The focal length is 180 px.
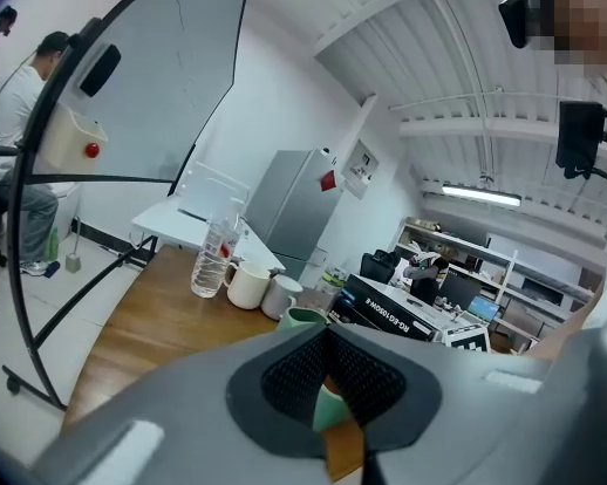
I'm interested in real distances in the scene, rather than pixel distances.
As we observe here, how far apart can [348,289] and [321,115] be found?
6.534 ft

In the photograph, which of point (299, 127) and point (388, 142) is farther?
point (388, 142)

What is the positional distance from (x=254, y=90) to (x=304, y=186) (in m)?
1.146

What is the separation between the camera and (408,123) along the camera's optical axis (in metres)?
2.032

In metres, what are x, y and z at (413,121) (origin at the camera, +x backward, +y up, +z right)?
(-1.973, 1.783, 1.555)

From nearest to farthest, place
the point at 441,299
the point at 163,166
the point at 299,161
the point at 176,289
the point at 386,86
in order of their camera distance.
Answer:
the point at 176,289 → the point at 163,166 → the point at 299,161 → the point at 386,86 → the point at 441,299

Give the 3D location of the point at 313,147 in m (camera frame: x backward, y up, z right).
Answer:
(-1.815, 1.061, 0.096)

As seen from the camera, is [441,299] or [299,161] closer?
[299,161]

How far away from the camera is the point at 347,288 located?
572 millimetres

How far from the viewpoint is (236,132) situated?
143.4 cm

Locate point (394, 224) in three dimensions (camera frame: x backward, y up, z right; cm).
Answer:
(-288.5, 32.6, 161.0)

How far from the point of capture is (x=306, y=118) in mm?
1679

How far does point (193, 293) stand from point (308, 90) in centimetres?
217.5

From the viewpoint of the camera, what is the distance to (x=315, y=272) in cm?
219.0

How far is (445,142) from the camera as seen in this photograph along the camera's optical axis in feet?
6.267

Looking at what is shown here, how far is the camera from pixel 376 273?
2.100m

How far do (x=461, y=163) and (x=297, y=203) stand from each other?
9.302 feet

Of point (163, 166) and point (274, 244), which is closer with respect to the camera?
point (163, 166)

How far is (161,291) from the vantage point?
1.008ft

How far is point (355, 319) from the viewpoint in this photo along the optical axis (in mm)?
496

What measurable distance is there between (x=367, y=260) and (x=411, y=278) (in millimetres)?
905

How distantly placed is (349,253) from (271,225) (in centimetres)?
151.7

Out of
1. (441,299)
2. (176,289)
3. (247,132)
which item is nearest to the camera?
(176,289)
